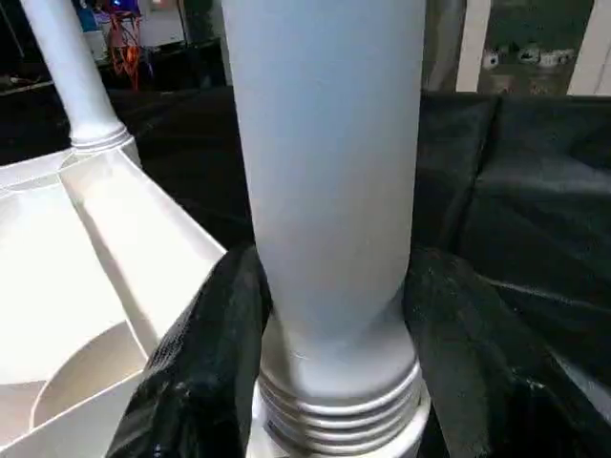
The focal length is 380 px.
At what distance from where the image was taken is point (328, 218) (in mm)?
62

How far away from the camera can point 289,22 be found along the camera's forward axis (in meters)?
0.051

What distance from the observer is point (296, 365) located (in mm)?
76

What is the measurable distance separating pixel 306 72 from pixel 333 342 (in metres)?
0.048

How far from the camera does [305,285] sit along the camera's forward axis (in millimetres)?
68

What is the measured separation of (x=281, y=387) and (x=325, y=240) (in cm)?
3.6

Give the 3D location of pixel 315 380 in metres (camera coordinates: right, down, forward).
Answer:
(0.002, 0.030, 0.076)

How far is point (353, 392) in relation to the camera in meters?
0.075

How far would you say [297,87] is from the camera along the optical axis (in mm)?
53

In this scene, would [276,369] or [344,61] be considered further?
[276,369]

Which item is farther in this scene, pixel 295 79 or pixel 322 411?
pixel 322 411

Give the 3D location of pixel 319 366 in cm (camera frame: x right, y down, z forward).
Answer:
(0.3, 2.7, 7.5)

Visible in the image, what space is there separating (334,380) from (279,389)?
0.041ft

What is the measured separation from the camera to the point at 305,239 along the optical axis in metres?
0.064

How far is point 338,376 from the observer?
0.244 feet
